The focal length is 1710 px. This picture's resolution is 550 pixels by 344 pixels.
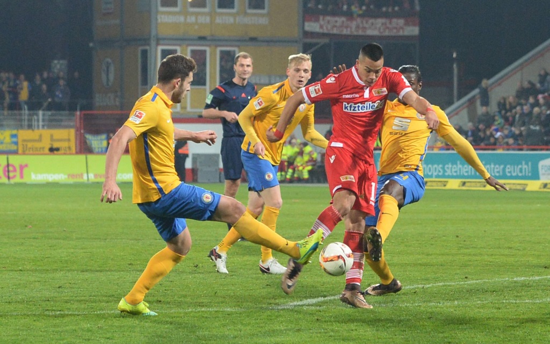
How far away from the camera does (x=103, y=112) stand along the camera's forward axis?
6537 cm

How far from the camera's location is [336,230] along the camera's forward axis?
27.2 m

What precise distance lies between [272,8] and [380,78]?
62.2 metres

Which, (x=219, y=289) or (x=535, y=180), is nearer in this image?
(x=219, y=289)

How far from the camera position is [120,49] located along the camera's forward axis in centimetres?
7606

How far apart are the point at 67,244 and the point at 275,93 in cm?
576

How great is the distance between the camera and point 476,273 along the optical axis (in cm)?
1725

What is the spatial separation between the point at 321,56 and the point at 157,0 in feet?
34.4

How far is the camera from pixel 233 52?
75000mm

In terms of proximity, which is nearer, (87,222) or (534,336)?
(534,336)

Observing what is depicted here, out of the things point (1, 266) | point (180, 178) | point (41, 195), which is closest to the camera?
point (1, 266)

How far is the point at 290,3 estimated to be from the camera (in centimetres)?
7575

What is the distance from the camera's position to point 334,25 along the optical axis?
76.2m

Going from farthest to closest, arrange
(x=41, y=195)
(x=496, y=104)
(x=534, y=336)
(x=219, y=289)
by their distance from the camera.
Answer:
1. (x=496, y=104)
2. (x=41, y=195)
3. (x=219, y=289)
4. (x=534, y=336)

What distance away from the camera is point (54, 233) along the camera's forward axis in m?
25.5

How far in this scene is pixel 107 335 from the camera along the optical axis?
1138 centimetres

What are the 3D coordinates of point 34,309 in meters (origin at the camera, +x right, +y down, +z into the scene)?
(-1.87, 1.07, 13.23)

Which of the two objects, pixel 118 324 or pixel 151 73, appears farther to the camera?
pixel 151 73

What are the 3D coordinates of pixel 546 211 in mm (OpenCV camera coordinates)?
(5386, 783, 33875)

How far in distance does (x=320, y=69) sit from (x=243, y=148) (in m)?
59.9

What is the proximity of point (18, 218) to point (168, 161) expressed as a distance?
1844 centimetres

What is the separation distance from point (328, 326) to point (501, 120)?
167 ft

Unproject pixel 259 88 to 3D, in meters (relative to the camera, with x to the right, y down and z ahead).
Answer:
(-0.66, -3.62, 73.94)
